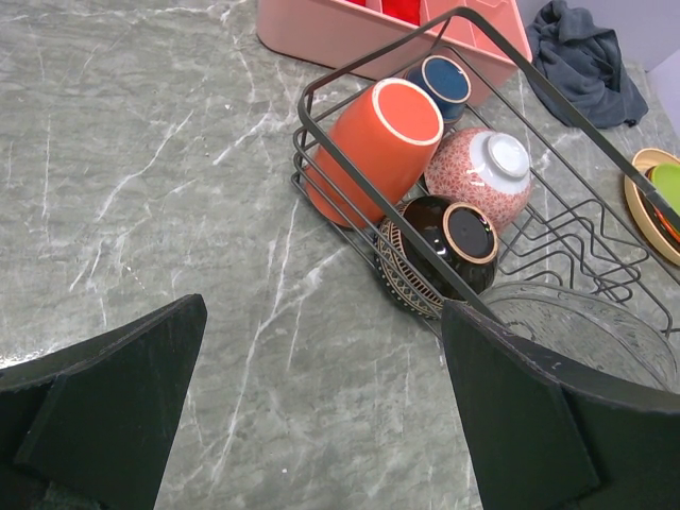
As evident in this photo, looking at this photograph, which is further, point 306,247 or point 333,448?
point 306,247

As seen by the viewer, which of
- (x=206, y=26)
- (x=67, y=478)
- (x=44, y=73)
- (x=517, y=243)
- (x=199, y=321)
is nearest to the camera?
(x=67, y=478)

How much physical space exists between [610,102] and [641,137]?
106mm

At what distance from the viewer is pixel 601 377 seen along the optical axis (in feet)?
0.27

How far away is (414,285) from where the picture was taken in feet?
1.08

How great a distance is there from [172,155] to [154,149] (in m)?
0.01

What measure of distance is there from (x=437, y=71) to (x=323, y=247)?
0.18m

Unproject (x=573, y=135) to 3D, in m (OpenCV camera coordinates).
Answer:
(0.340, -0.177, 0.597)

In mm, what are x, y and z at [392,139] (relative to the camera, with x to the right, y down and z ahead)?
(36, -78, 276)

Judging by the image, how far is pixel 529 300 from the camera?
28.7cm

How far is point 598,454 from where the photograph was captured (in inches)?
2.40

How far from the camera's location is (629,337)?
0.809 ft

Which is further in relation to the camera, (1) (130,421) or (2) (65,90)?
(2) (65,90)

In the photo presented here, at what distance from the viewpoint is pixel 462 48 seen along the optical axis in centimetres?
42.7

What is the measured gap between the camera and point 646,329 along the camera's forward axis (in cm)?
24.7

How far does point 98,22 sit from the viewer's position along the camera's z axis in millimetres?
370

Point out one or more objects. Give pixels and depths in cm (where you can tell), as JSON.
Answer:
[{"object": "clear glass bowl", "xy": [590, 329]}, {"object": "mug", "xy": [377, 149], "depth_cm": 28.3}]

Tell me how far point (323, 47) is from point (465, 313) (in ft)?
1.26
